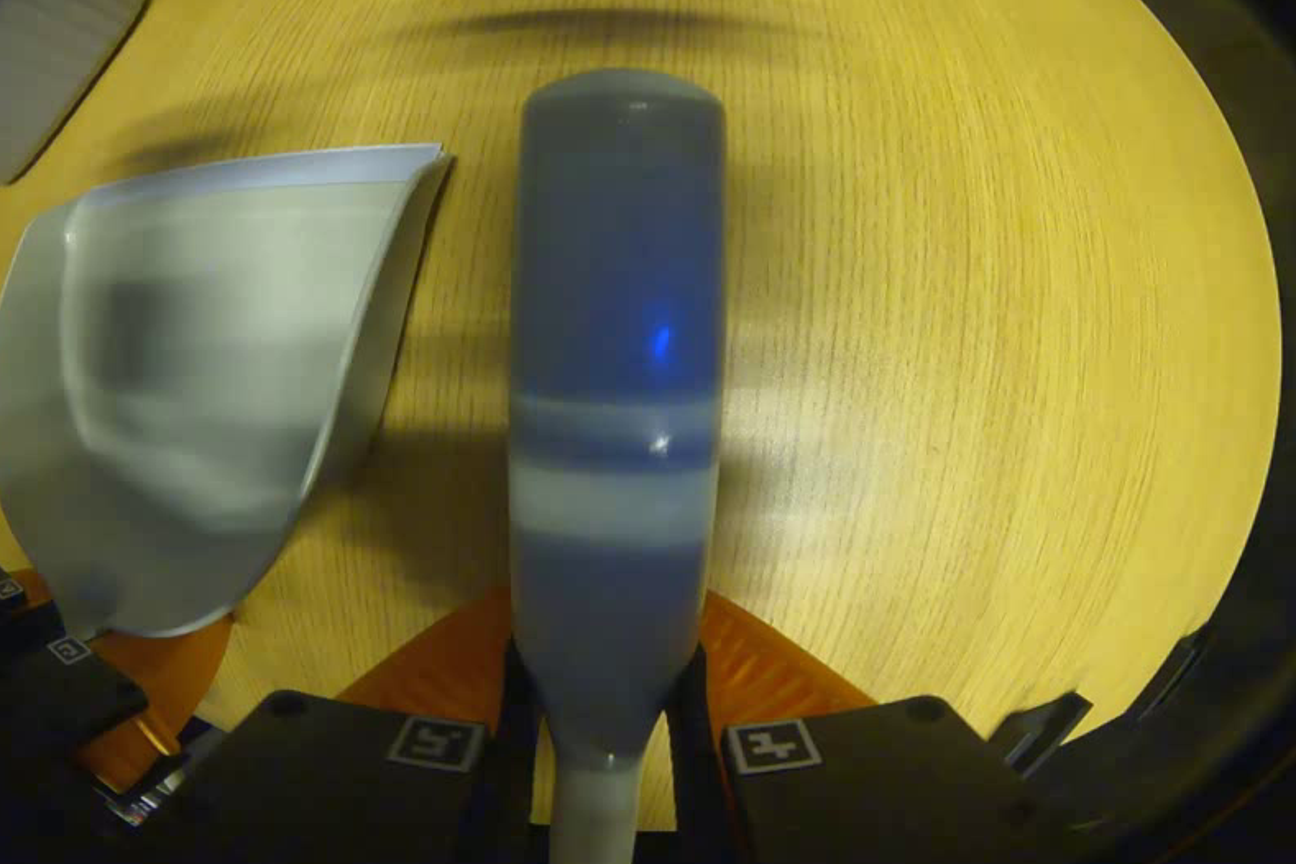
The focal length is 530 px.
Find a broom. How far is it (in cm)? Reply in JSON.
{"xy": [615, 344], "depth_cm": 7.6}
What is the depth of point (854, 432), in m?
0.126
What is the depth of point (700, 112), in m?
0.075
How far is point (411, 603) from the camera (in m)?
0.138
